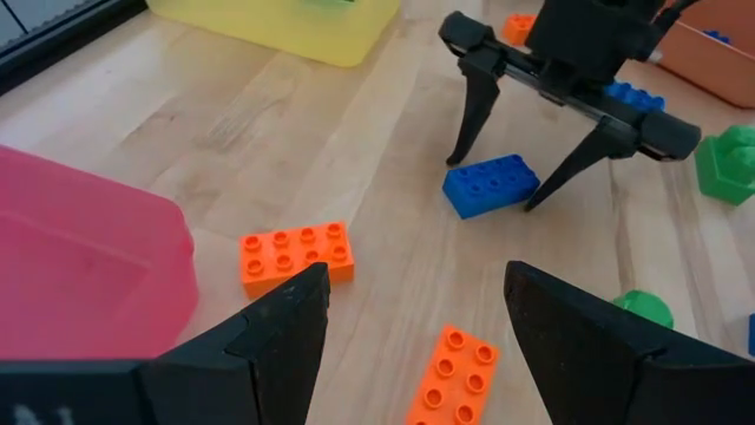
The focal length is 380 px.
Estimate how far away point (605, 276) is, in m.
0.261
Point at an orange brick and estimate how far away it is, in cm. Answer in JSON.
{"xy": [514, 23], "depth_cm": 43.8}
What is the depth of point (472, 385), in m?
0.190
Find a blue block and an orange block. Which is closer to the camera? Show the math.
Blue block: at (488, 184), depth: about 27.2 cm
Orange block: at (454, 387), depth: about 18.8 cm
Depths: 18.8 < 27.2
Closer: orange block
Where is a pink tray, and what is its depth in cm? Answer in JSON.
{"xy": [98, 281], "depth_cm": 21.9}
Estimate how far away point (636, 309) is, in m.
0.206
